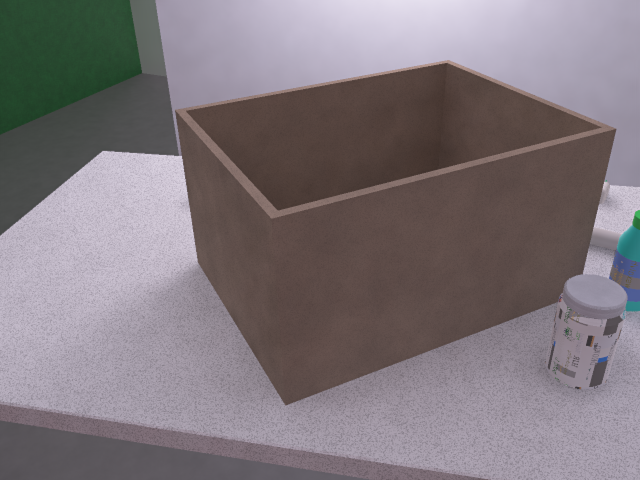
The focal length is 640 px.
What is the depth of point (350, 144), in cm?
89.4
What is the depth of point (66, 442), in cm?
180.9
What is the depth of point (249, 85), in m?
1.46
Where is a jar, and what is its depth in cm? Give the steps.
Pixel: (586, 331)
Edges: (569, 386), (601, 276)
Size in pixels = √((601 - 569)² + (386 - 276)²) = 115 px
Physical size ≈ 11.7 cm
Distance from the camera = focal length · physical size / size in pixels = 640 · 11.7 / 115 = 65.1 cm
